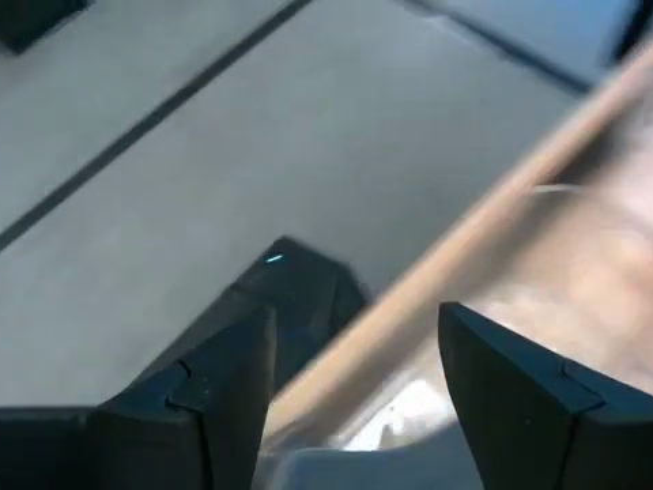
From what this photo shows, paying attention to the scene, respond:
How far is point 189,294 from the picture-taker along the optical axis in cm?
130.1

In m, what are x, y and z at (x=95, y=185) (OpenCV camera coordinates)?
(-0.818, -0.210, 1.547)

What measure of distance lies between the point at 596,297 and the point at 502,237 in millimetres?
77

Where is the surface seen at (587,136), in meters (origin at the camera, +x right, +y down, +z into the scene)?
(0.214, -0.089, 0.363)

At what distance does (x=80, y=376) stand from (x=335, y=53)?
134.3cm

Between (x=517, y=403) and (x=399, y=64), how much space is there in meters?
1.587

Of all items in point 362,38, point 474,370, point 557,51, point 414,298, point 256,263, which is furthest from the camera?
point 362,38

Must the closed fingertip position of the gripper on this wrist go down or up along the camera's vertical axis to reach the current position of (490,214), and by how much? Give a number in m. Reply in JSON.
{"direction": "up", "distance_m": 0.044}

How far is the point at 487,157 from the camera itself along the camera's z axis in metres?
1.296

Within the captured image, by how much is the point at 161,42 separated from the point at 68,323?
1.167m

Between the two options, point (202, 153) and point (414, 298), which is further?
point (202, 153)

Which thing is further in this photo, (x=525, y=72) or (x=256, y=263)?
(x=525, y=72)

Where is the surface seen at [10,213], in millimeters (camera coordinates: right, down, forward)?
(-1146, -116, 1567)

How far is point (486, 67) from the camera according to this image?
143.5 centimetres

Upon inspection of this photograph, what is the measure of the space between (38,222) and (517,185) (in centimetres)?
165.6

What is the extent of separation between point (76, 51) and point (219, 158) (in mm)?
979

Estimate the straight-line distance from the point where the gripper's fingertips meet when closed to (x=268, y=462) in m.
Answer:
0.205

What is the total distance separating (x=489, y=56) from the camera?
4.764ft

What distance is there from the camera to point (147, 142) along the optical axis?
5.195 ft

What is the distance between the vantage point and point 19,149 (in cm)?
169.7

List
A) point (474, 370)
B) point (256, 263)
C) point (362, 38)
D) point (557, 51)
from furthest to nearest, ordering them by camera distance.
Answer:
point (362, 38), point (557, 51), point (256, 263), point (474, 370)

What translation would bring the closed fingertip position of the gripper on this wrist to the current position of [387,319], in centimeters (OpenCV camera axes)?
(3.5, 3.3, 21.1)

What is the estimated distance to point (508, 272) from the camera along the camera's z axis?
337 millimetres

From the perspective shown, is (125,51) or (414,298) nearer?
(414,298)

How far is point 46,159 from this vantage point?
164.4cm

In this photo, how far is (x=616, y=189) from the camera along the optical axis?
1.151 feet

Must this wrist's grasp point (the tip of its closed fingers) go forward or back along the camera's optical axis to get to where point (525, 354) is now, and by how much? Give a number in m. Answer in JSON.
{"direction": "back", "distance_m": 0.033}
